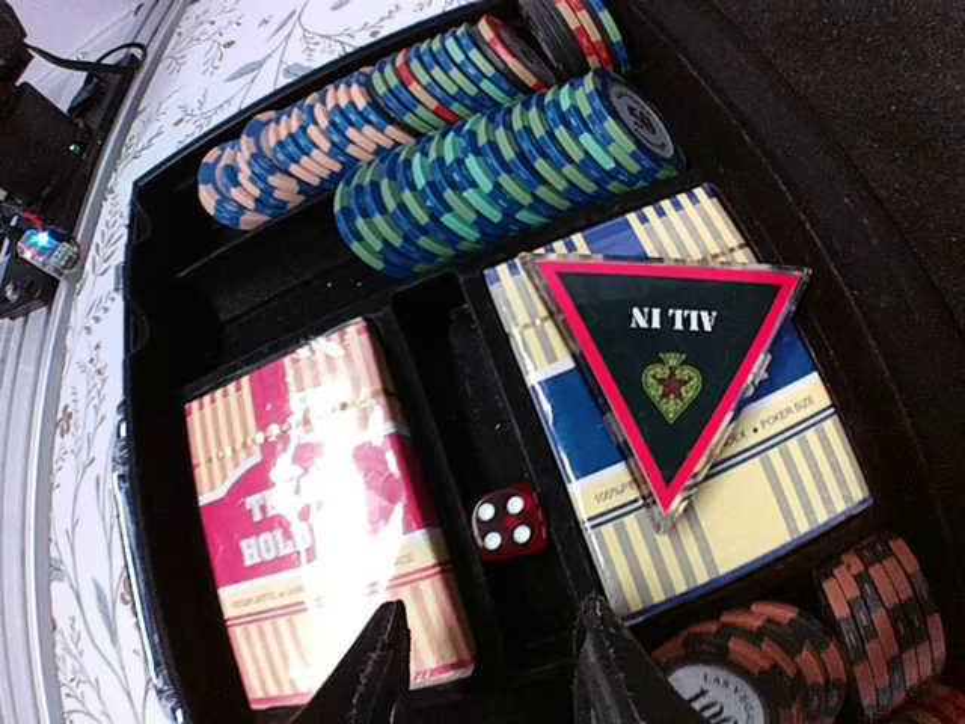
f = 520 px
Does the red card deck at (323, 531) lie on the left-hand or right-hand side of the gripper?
left

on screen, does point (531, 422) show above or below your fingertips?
Point (531, 422) appears above the fingertips in the image.

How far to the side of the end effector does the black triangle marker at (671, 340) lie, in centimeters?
Around 3.8 centimeters right.

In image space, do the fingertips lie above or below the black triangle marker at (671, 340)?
In the picture, the fingertips are below the black triangle marker at (671, 340).

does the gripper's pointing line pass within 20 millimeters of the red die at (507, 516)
yep

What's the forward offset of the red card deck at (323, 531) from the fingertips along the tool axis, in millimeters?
Approx. 25 millimeters.

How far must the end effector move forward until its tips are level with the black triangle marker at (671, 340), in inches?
Roughly 1.3 inches.

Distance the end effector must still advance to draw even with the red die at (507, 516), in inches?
1.0 inches forward.

